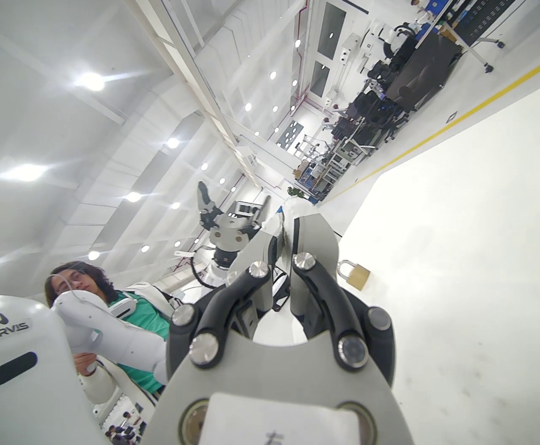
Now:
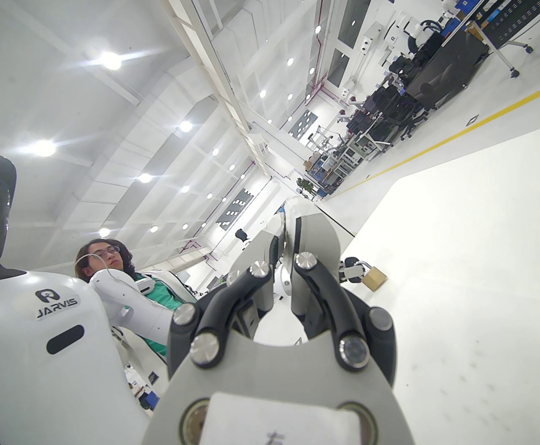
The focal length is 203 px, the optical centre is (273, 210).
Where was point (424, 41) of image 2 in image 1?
[399, 46]
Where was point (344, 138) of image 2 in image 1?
[330, 145]
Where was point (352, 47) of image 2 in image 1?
[331, 58]
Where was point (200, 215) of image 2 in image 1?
[192, 231]
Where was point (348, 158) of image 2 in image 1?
[336, 164]
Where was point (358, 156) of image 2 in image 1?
[345, 162]
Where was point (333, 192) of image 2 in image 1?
[323, 198]
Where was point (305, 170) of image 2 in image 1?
[295, 179]
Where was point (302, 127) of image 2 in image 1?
[289, 137]
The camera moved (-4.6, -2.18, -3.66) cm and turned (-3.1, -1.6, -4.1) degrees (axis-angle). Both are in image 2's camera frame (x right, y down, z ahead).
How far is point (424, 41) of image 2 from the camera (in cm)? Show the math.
Same point in image 1: (399, 46)
Lens distortion: too large to triangulate
Depth by eye ≈ 324.2 cm
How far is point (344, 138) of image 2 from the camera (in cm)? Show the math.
Same point in image 1: (330, 145)
Lens distortion: small
Without the rotation = (330, 145) rotated by (3.1, 1.6, 4.1) degrees = (342, 137)
Parallax in x = 342 - 344 = -2 px, too small to triangulate
Depth by eye ≈ 602.0 cm
